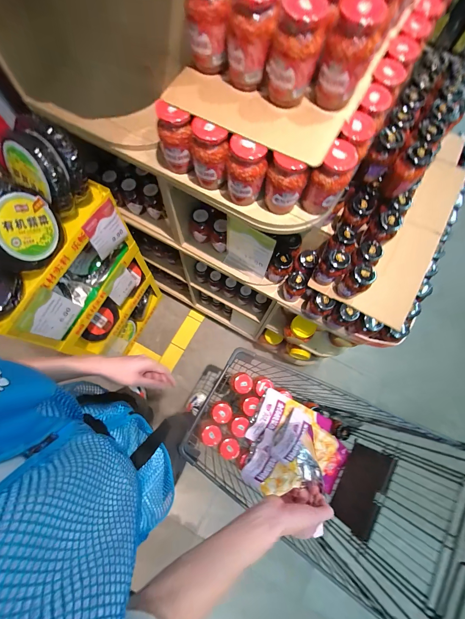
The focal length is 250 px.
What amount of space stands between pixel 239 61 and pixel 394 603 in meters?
1.240

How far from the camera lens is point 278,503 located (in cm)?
42.2

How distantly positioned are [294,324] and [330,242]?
0.365m

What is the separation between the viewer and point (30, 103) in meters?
0.673

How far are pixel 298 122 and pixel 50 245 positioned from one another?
27.01 inches

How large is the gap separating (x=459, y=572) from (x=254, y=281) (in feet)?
2.913

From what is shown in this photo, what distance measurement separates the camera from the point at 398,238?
83.7 centimetres

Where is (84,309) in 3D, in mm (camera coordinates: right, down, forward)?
(-579, 13, 950)

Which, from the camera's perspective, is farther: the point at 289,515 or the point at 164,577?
the point at 289,515

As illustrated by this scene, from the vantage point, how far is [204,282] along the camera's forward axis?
1187 mm

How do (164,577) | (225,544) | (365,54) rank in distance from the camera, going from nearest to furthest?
(164,577), (225,544), (365,54)

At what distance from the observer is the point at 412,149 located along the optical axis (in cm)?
62.4

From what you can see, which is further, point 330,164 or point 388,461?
point 388,461

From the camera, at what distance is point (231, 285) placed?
3.610 feet

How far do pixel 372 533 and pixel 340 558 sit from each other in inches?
5.40

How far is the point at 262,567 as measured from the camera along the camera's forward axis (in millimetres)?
1234

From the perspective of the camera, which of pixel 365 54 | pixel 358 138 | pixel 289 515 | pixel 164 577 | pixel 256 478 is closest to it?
pixel 164 577

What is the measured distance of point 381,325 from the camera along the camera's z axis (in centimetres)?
73.4

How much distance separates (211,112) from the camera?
51.6 centimetres

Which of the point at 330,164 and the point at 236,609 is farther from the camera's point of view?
the point at 236,609

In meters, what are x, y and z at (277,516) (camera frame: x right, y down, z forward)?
(0.076, 0.364, 0.401)

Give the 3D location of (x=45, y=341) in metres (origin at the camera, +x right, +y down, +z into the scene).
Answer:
(-0.626, 0.116, 0.796)

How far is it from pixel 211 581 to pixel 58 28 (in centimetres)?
124.2
